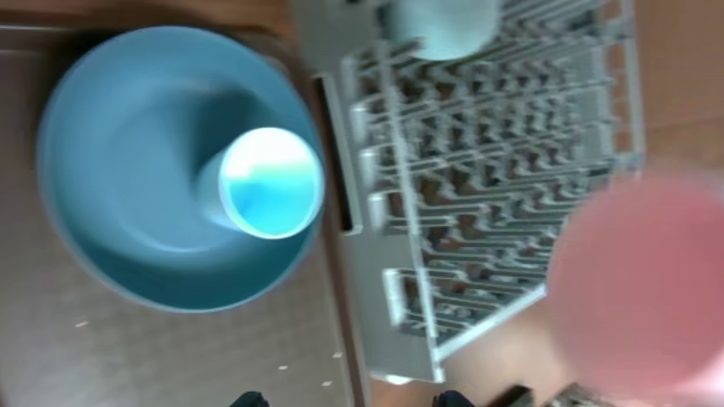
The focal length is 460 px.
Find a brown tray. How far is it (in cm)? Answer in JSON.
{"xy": [108, 376], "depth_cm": 33.7}
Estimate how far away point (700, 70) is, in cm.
67.3
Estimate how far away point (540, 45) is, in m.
0.603
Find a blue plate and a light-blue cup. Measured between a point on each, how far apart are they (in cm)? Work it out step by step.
Blue plate: at (170, 89), depth ≈ 35.2 cm
Light-blue cup: at (261, 181), depth ≈ 35.9 cm
Difference in the image plane ≈ 9.9 cm
Depth difference = 35.9 − 35.2 = 0.7 cm
Straight-line distance = √(difference in the image plane² + depth difference²) = √(9.9² + 0.7²) = 9.9 cm
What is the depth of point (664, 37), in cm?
69.0
